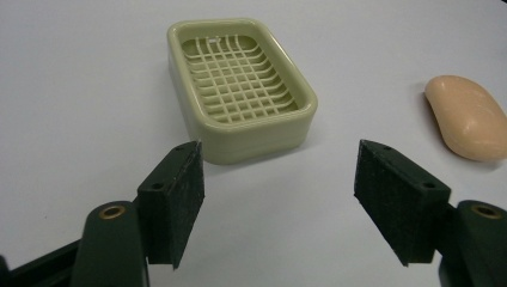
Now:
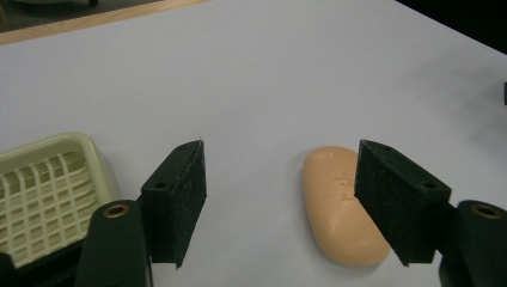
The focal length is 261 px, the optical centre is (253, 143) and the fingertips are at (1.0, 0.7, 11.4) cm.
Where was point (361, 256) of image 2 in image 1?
[487, 152]
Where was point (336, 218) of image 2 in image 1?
[472, 120]
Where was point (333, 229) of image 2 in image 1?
[466, 128]
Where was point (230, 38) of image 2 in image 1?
out of view
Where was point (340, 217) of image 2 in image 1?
[477, 119]
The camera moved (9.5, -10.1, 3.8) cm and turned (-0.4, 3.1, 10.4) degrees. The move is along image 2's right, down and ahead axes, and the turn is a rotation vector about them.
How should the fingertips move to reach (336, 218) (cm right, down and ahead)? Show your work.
Same point in image 1: (472, 120)
Lens distortion: small
With the camera's turn undone = (472, 120) rotated by (0.4, -3.1, -10.4) degrees = (442, 83)
Shift in y = 83 - 218 = -135 px
Pixels from centre = 83 - 143 = -60 px
Depth = (focal length × move down - pixels from centre × move ahead) / shift = (261 × (-10.1) - (-60) × 3.8) / (-135) = (-2636.1 - (-228)) / (-135) = -2408.1 / (-135) = 17.8 cm
Right of the camera = (x - centre x) × depth / focal length = (336 - 253) × 17.8 / 261 = 5.7 cm
Down from the camera = (y - centre y) × depth / focal length = (218 - 143) × 17.8 / 261 = 5.1 cm
Offset = (right, down, depth) - fingertips = (5.7, 5.1, 17.8) - (1.0, 0.7, 11.4) = (4.7, 4.4, 6.4) cm
Between the fingers? no
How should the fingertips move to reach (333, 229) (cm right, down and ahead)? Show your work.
Same point in image 1: (466, 128)
Lens distortion: small
With the camera's turn undone = (466, 128) rotated by (0.4, -3.1, -10.4) degrees = (438, 91)
Shift in y = 91 - 229 = -138 px
Pixels from centre = 91 - 143 = -52 px
Depth = (focal length × move down - pixels from centre × move ahead) / shift = (261 × (-10.1) - (-52) × 3.8) / (-138) = (-2636.1 - (-197.6)) / (-138) = -2438.5 / (-138) = 17.7 cm
Right of the camera = (x - centre x) × depth / focal length = (333 - 253) × 17.7 / 261 = 5.4 cm
Down from the camera = (y - centre y) × depth / focal length = (229 - 143) × 17.7 / 261 = 5.8 cm
Offset = (right, down, depth) - fingertips = (5.4, 5.8, 17.7) - (1.0, 0.7, 11.4) = (4.4, 5.1, 6.3) cm
Between the fingers? no
